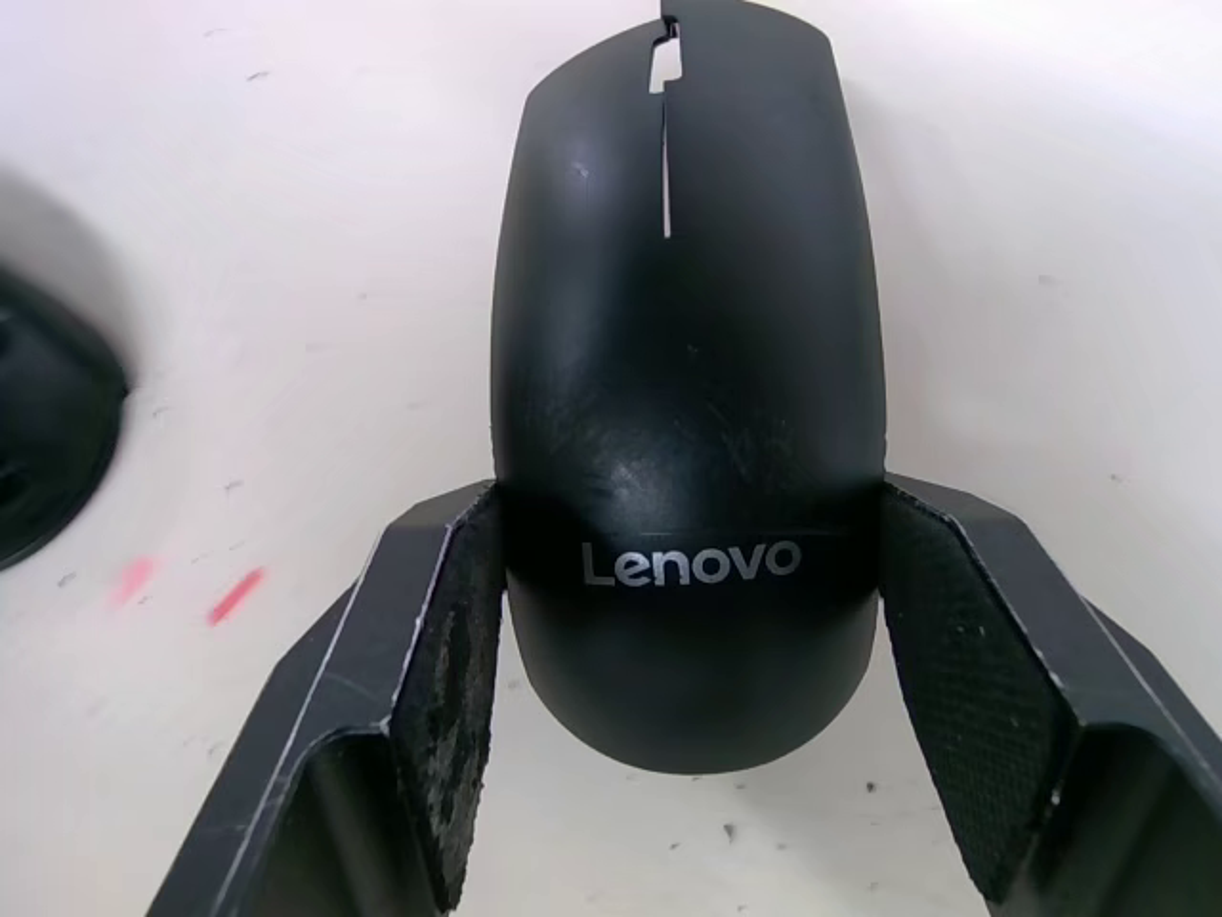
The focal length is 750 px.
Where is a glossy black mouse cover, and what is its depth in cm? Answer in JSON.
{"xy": [690, 411], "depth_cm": 8.5}
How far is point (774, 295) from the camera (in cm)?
8.9
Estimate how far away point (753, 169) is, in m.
0.094
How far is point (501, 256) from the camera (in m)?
0.107
